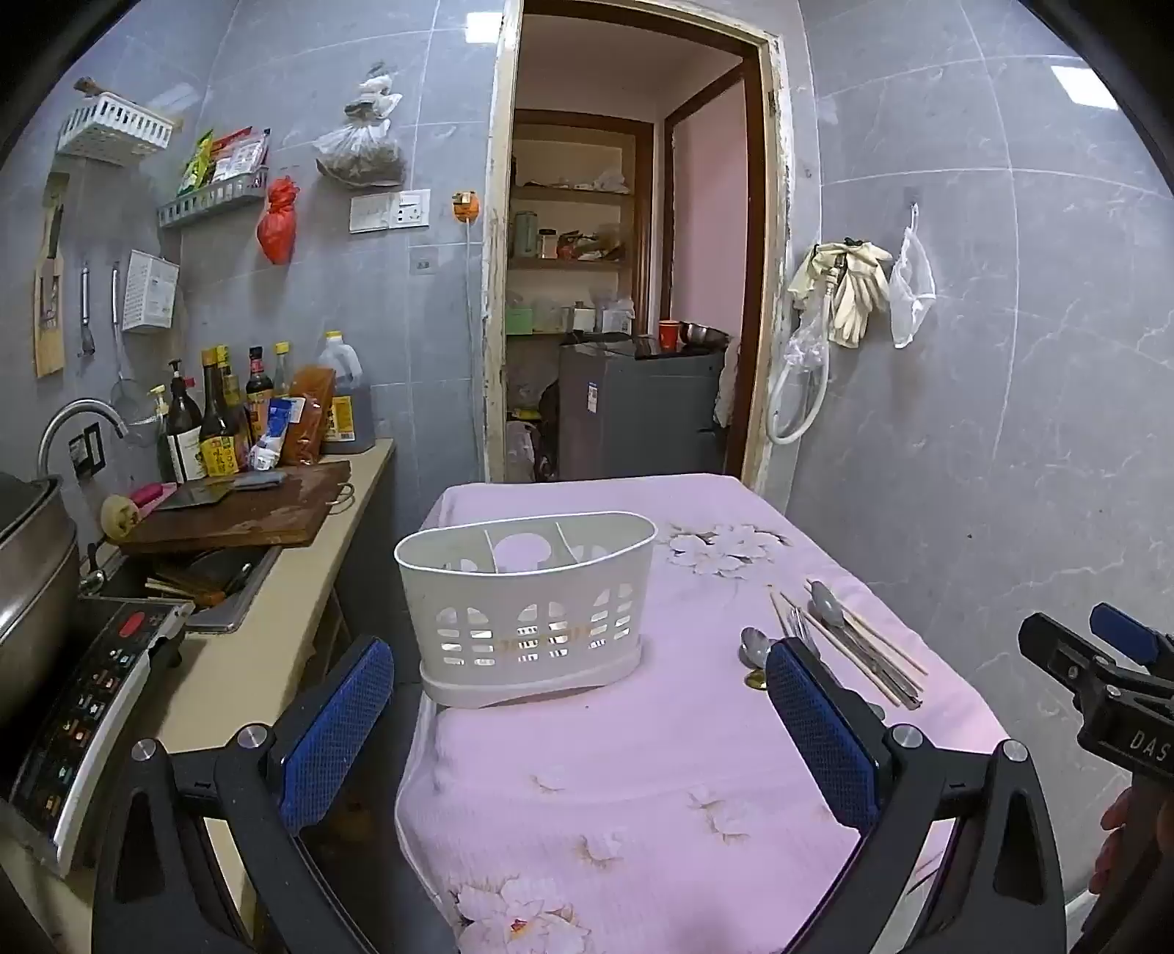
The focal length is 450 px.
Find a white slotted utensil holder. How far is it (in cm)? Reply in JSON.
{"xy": [525, 596], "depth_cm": 28.7}
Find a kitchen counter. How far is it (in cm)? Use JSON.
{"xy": [294, 610], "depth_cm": 38.9}
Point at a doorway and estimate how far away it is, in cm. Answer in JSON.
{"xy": [624, 294], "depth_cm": 216.3}
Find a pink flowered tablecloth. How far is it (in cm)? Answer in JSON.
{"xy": [661, 764], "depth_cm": 27.4}
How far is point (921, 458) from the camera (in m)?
0.754
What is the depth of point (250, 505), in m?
0.537
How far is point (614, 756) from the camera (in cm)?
28.3
